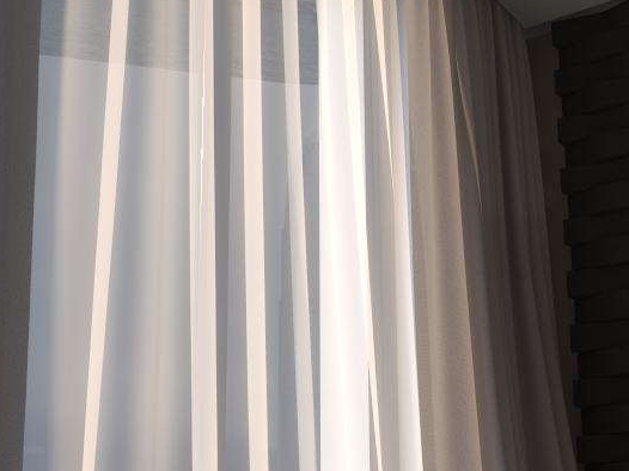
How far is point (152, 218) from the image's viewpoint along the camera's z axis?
2.13 meters

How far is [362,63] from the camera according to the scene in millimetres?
3041

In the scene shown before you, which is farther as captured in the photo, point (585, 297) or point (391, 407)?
point (585, 297)

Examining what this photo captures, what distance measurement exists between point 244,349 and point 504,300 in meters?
1.44

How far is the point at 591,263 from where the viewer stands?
12.3 feet

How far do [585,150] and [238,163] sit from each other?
1.88 meters

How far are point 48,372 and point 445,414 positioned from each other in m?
1.49

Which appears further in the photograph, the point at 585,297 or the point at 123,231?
the point at 585,297

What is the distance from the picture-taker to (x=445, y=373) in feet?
10.2

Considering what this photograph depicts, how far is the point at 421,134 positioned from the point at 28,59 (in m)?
1.55

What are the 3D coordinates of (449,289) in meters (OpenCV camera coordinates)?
(0.41, 0.17, 3.18)

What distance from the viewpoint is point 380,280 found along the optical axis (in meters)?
2.95

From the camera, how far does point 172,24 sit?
2317 millimetres

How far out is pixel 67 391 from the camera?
1890mm

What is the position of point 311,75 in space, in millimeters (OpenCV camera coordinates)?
(-4, -414, 2758)

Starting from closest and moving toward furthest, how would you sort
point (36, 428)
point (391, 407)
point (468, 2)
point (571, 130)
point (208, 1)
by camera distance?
point (36, 428)
point (208, 1)
point (391, 407)
point (468, 2)
point (571, 130)

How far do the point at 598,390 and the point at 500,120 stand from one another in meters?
1.04

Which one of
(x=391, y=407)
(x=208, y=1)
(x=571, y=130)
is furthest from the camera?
(x=571, y=130)

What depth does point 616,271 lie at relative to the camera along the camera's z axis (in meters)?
3.69

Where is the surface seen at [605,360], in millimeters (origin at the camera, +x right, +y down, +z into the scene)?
(1028, 443, 3626)

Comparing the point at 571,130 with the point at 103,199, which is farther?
the point at 571,130

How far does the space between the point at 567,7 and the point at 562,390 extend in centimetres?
145

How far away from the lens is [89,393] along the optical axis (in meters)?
1.91
